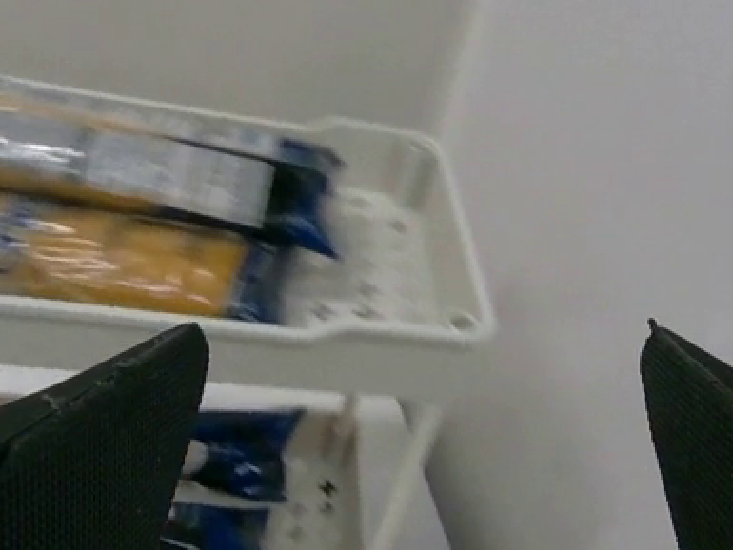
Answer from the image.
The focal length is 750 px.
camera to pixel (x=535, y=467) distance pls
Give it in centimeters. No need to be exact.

57 cm

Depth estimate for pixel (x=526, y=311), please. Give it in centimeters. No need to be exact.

58 cm

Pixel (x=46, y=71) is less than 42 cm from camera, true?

no

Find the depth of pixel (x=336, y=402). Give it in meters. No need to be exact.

0.65 m

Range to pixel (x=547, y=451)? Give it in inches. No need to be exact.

22 in

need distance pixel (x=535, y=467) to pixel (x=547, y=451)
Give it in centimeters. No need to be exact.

2 cm

